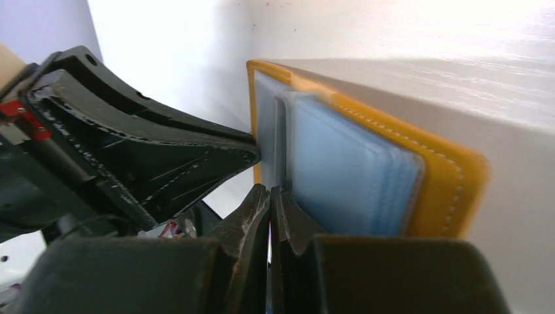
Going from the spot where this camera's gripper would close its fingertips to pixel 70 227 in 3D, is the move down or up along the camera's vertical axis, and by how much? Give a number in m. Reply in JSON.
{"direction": "down", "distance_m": 0.023}

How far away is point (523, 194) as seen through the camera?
0.317 ft

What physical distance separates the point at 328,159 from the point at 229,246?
0.195ft

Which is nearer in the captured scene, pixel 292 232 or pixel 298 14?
pixel 292 232

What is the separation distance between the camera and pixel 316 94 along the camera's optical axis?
5.56 inches

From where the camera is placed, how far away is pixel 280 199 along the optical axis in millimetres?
119

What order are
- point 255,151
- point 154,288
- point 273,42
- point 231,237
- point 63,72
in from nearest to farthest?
point 154,288 → point 231,237 → point 63,72 → point 273,42 → point 255,151

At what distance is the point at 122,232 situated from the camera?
0.164 meters

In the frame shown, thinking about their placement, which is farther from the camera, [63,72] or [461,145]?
[63,72]

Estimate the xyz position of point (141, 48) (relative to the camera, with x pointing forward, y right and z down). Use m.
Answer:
(0.345, -0.165, -0.132)

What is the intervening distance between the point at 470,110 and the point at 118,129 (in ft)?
0.497

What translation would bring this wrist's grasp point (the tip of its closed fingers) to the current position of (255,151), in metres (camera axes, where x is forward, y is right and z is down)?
(0.040, -0.011, -0.021)

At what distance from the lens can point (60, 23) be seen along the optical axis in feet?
1.593

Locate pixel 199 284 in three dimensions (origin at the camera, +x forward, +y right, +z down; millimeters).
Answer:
(38, -10, 17)

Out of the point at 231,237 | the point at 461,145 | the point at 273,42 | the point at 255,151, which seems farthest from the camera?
the point at 255,151

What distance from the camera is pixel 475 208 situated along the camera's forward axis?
106 millimetres

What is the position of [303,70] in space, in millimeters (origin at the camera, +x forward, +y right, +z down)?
(157, 16, -47)

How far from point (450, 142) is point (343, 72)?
0.058 meters

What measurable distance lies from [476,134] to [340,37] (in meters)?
0.071

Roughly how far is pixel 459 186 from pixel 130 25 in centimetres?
39.1

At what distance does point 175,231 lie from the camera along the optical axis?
1.292ft

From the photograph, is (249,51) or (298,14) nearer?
(298,14)

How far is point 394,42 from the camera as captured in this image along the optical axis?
115 millimetres

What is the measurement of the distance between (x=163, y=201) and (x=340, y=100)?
4.88 inches

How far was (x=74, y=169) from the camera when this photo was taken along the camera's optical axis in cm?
13.8

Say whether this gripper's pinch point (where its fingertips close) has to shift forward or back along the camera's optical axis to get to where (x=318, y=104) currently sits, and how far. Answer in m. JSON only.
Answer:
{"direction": "back", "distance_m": 0.021}

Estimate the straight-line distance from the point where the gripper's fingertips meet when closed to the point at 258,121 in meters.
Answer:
0.061
